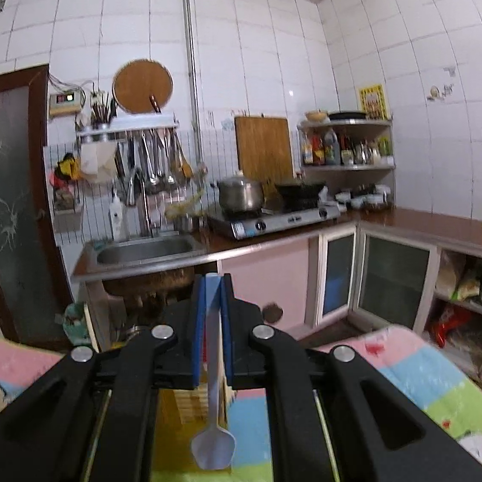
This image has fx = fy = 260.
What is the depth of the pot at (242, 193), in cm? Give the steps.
Actual span: about 22.6 cm
Opposite edges: (219, 195), (262, 188)
Span in the image = sqrt((262 - 219)^2 + (195 - 188)^2) = 44 px
Distance = focal length * actual span / span in the image = 260 * 22.6 / 44 = 133.5 cm
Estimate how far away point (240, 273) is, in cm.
120.1
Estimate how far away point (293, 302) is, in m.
1.382
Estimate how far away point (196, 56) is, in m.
1.518
